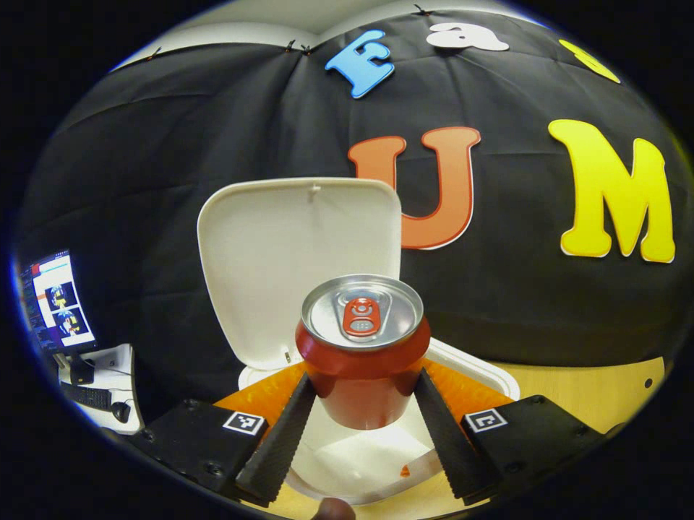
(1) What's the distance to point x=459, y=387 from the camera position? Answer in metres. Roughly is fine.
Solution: It's about 0.09m away.
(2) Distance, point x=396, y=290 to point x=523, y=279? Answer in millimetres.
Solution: About 377mm.
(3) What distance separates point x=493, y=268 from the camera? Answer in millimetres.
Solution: 369mm or so.
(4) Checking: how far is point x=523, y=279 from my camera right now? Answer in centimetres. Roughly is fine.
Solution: Estimated at 34cm.
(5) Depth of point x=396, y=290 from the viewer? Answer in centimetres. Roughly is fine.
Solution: About 11cm from the camera.
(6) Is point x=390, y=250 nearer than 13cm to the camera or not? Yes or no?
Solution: no
